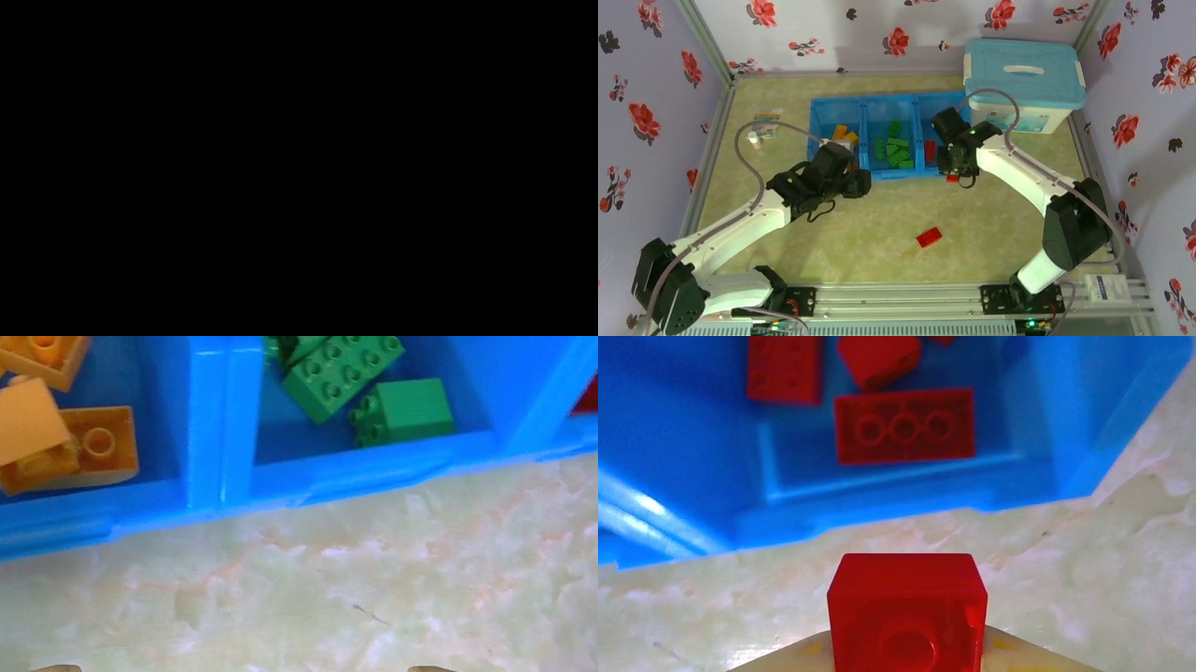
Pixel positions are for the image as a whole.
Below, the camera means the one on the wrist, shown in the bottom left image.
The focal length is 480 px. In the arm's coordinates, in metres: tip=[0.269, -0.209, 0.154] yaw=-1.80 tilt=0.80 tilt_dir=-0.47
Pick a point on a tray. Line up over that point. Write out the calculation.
Tray: at (215, 482)
Where the gripper would land: (172, 646)
Gap right in the image: about 0.005 m
Gap up in the image: about 0.061 m
Image right, in the arm's axes = (cos(yaw), sin(yaw)) = (cos(-1.80), sin(-1.80)) = (-0.227, -0.974)
Image up, in the arm's axes = (-sin(yaw), cos(yaw)) = (0.974, -0.227)
Move = gap right * image right + gap up * image up = 0.005 * (-0.227, -0.974) + 0.061 * (0.974, -0.227) = (0.058, -0.019) m
Target = tip + move = (0.269, -0.209) + (0.058, -0.019) = (0.327, -0.228) m
Distance to move = sqrt(0.058^2 + (-0.019)^2) = 0.061 m
Lined up before moving (within 0.02 m)? 0.061 >= 0.02, so no
